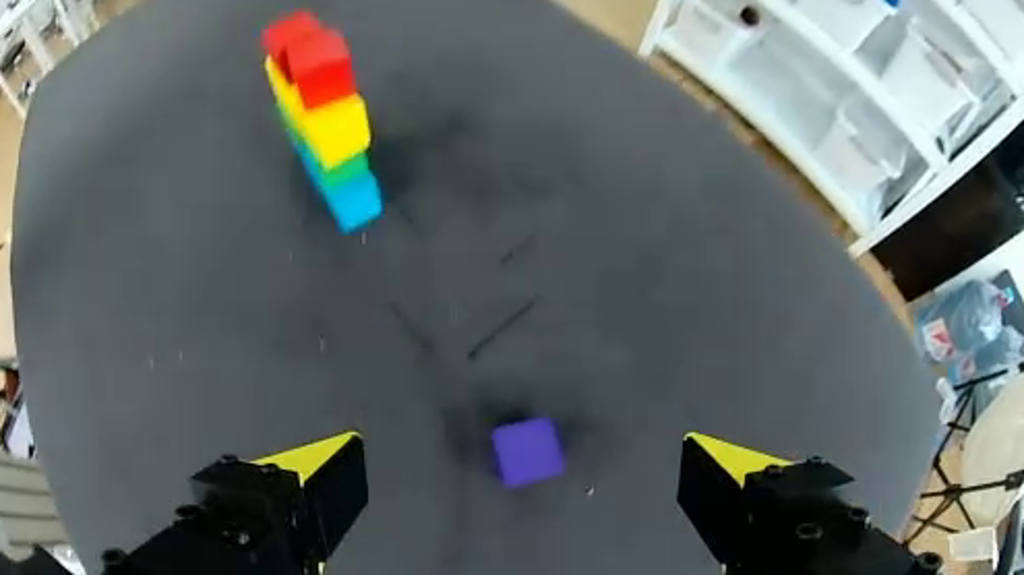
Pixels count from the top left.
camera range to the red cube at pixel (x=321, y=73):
180mm
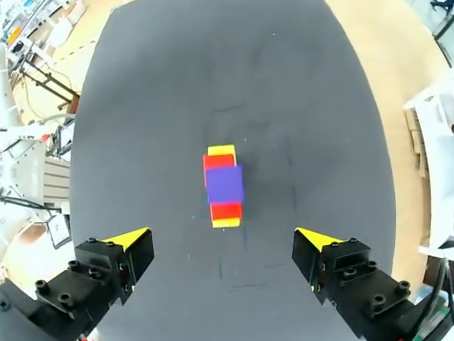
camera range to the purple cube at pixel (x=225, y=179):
187mm
